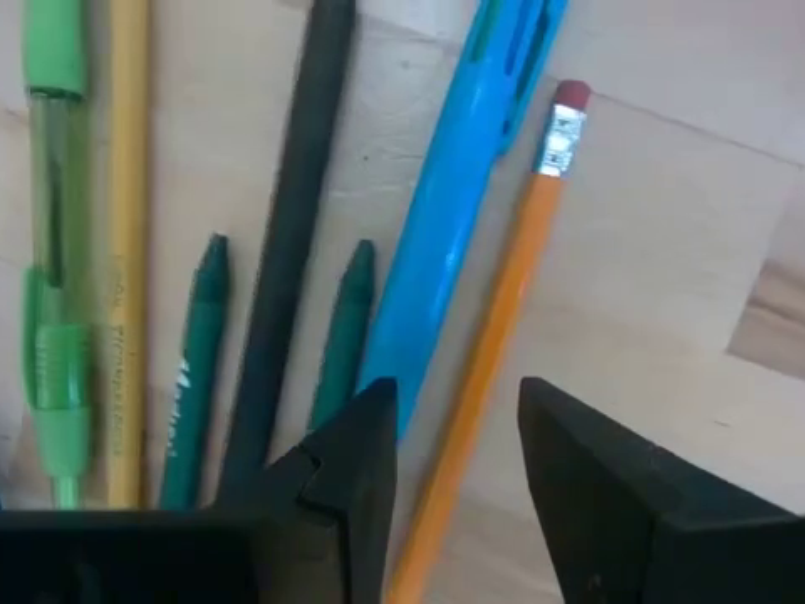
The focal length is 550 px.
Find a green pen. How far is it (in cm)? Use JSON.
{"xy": [57, 333], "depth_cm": 12.3}
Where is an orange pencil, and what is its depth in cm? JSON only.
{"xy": [524, 252], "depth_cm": 11.9}
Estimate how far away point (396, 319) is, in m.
0.117
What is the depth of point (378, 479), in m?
0.080
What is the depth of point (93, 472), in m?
0.132
